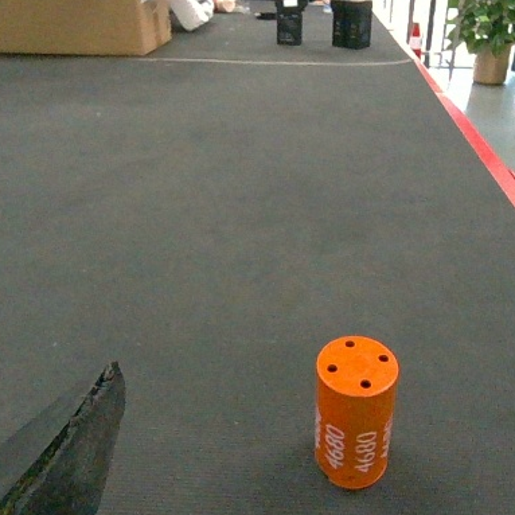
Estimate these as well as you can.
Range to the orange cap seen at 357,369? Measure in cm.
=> approx. 28.6 centimetres
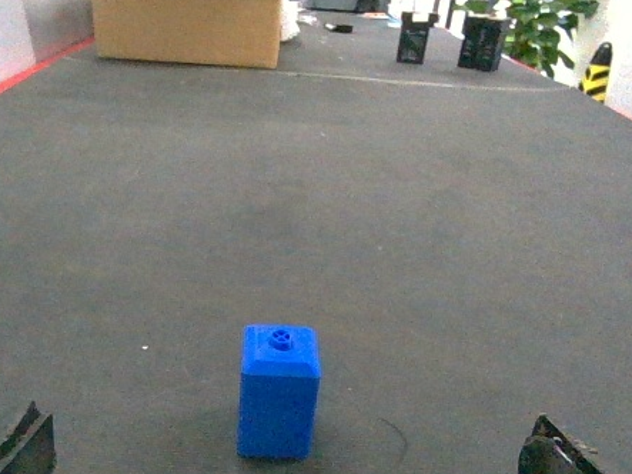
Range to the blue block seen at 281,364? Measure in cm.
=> approx. 32.3 centimetres
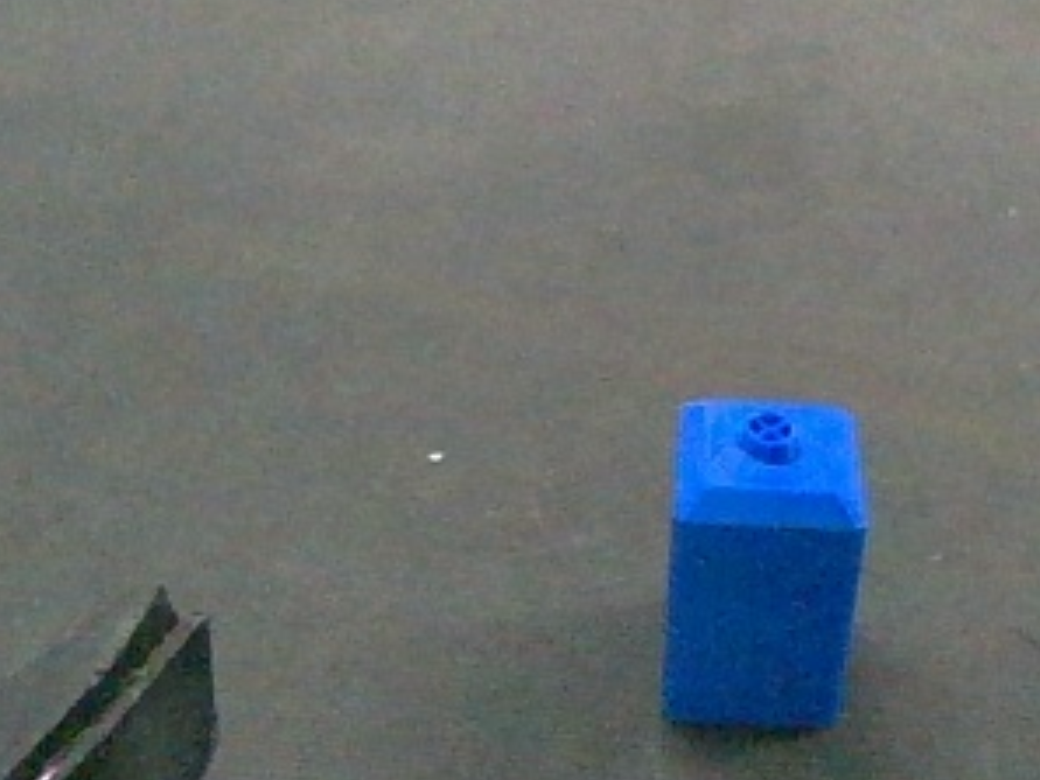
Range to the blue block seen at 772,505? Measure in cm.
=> approx. 32.2 centimetres
